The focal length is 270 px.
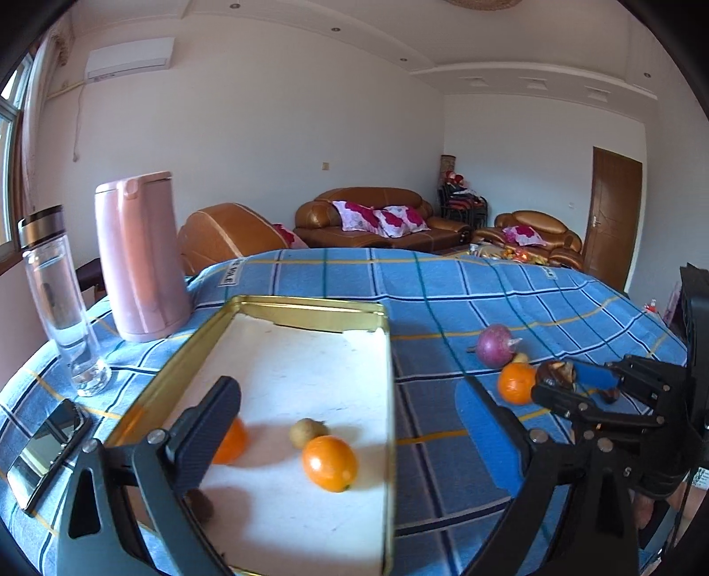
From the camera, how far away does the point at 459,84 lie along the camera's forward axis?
2.926 metres

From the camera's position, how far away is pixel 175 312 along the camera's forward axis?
33.6cm

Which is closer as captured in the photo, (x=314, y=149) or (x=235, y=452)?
(x=235, y=452)

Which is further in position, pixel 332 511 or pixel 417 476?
pixel 417 476

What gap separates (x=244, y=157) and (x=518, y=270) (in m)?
2.433

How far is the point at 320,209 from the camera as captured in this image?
2.501 meters

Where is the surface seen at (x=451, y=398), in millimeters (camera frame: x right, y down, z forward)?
(104, 94, 241)

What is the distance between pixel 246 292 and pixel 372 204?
9.058 feet

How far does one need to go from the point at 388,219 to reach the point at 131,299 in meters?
2.583

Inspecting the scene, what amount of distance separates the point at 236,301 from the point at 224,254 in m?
1.003

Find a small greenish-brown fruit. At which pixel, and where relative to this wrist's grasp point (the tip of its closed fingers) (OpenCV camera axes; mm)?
(308,432), offset (-27, 58, 47)

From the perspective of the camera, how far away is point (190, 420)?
77 millimetres

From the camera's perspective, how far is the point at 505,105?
284.1 cm

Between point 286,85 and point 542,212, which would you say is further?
point 542,212

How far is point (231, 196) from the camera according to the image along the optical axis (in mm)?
2171

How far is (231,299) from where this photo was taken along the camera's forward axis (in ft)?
1.038

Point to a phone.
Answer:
(44, 452)

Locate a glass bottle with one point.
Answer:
(62, 301)

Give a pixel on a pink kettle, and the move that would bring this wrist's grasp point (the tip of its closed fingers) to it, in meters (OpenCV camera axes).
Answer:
(140,257), offset (-0.224, -0.084, 0.099)

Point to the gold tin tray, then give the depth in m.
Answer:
(310, 306), 0.327 m

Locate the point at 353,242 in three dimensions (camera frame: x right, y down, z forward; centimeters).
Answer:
(5.9, -49.7, 217.3)

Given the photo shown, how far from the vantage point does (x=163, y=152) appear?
62.41 inches
